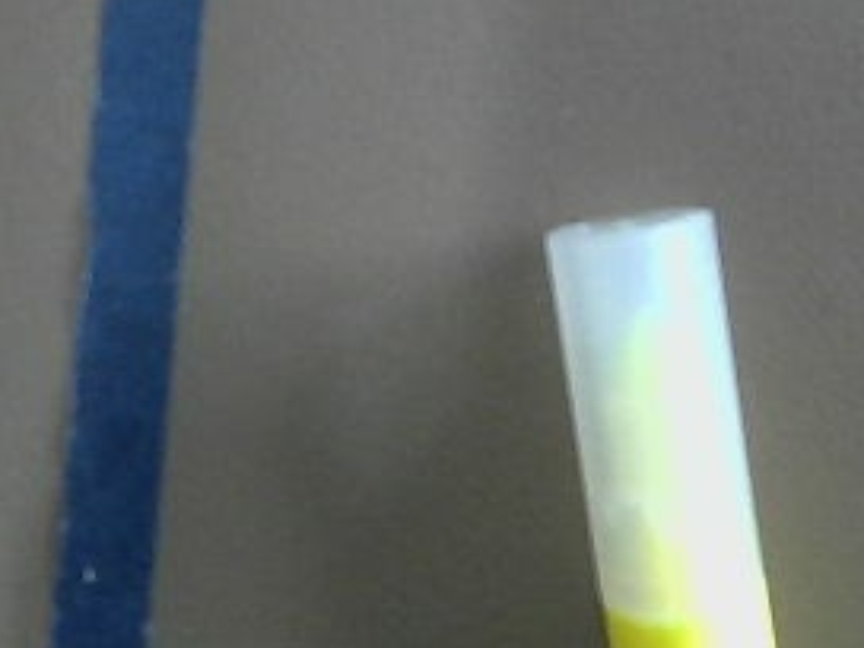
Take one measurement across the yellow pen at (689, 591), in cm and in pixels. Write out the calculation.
Physical size ≈ 1.5 cm
Edge pixels: (605, 604), (762, 581)
Apparent size = √((762 − 605)² + (604 − 581)²) = 159 px
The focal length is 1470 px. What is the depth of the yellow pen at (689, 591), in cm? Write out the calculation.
Depth = focal length × physical size / apparent size = 1470 × 1.5 / 159 = 13.9 cm
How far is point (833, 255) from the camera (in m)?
0.143
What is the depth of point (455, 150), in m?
0.143
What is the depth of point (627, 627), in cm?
13.4
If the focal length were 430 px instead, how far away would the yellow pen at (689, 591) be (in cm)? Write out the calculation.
Depth = focal length × physical size / apparent size = 430 × 1.5 / 159 = 4.1 cm
